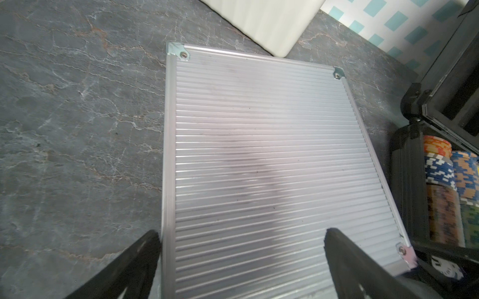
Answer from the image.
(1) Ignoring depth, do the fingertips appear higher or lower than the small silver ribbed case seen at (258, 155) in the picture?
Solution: lower
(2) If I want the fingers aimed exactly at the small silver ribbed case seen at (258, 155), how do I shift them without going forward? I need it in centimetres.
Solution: right by 1.5, up by 1.3
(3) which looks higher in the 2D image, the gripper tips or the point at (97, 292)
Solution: the gripper tips
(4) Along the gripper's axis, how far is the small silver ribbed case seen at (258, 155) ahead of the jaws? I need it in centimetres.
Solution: 6.8
